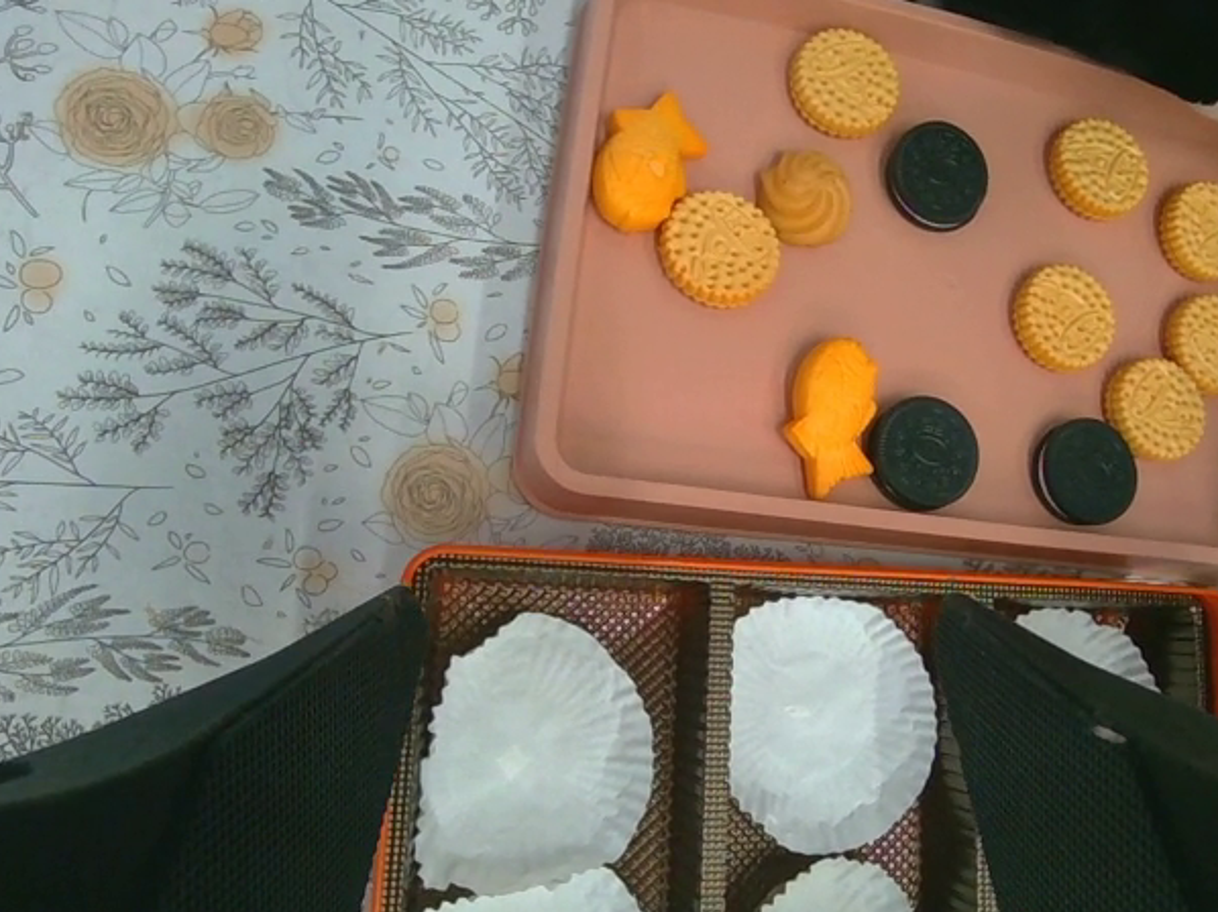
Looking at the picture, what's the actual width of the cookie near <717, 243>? 4.8 cm.
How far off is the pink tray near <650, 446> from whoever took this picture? 33.8 cm.
